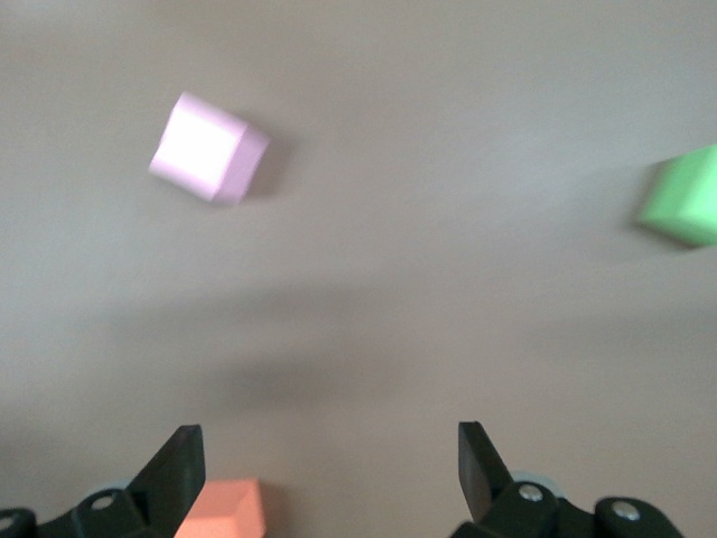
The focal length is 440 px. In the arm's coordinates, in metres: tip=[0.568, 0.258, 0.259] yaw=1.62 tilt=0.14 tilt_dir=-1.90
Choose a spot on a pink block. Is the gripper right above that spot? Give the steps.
Pink block: at (210, 151)
Going straight down, the gripper lands at: (382, 314)
Offset right in the image ≈ -0.133 m
Offset up in the image ≈ 0.146 m
Image right, in the arm's axes = (cos(yaw), sin(yaw)) = (cos(1.62), sin(1.62)) = (-0.049, 0.999)
Image up, in the arm's axes = (-sin(yaw), cos(yaw)) = (-0.999, -0.049)
Move = offset right × image right + offset up × image up = -0.133 × (-0.049, 0.999) + 0.146 × (-0.999, -0.049) = (-0.139, -0.140) m
Target = tip + move = (0.568, 0.258) + (-0.139, -0.140) = (0.429, 0.118) m
Length of the move = √((-0.139)² + (-0.140)²) = 0.197 m
Lined up (within 0.02 m)? 0.197 ≥ 0.02, so no
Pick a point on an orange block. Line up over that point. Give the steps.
Orange block: at (227, 510)
Going straight down, the gripper lands at: (382, 314)
Offset right in the image ≈ -0.143 m
Offset up in the image ≈ -0.179 m
Image right, in the arm's axes = (cos(yaw), sin(yaw)) = (cos(1.62), sin(1.62)) = (-0.049, 0.999)
Image up, in the arm's axes = (-sin(yaw), cos(yaw)) = (-0.999, -0.049)
Move = offset right × image right + offset up × image up = -0.143 × (-0.049, 0.999) + (-0.179) × (-0.999, -0.049) = (0.186, -0.134) m
Target = tip + move = (0.568, 0.258) + (0.186, -0.134) = (0.754, 0.124) m
Length of the move = √(0.186² + (-0.134)²) = 0.229 m
Lined up to begin with (within 0.02 m)? 0.229 ≥ 0.02, so no
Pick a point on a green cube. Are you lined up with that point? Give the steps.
Green cube: at (680, 207)
Going straight down, the gripper lands at: (382, 314)
Offset right in the image ≈ 0.238 m
Offset up in the image ≈ 0.094 m
Image right, in the arm's axes = (cos(yaw), sin(yaw)) = (cos(1.62), sin(1.62)) = (-0.049, 0.999)
Image up, in the arm's axes = (-sin(yaw), cos(yaw)) = (-0.999, -0.049)
Move = offset right × image right + offset up × image up = 0.238 × (-0.049, 0.999) + 0.094 × (-0.999, -0.049) = (-0.106, 0.233) m
Target = tip + move = (0.568, 0.258) + (-0.106, 0.233) = (0.462, 0.491) m
Length of the move = √((-0.106)² + 0.233²) = 0.256 m
Lined up (within 0.02 m)? 0.256 ≥ 0.02, so no
